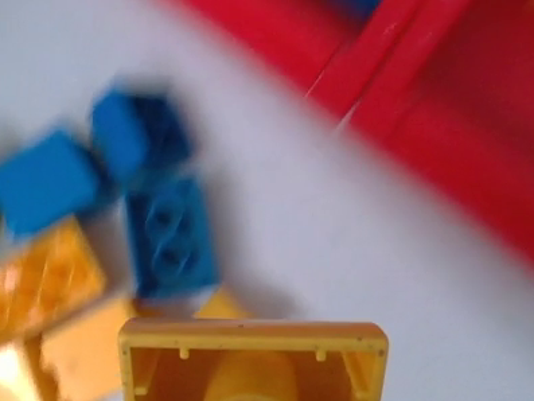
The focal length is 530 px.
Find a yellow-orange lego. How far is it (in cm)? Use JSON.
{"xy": [23, 292], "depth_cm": 21.8}
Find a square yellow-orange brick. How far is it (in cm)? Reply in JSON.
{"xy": [80, 350], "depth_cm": 20.6}
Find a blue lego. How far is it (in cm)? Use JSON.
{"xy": [172, 261], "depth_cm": 21.4}
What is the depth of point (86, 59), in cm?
23.8
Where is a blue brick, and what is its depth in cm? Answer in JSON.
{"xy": [50, 182], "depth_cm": 20.7}
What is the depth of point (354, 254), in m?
0.23
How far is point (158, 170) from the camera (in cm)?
21.4
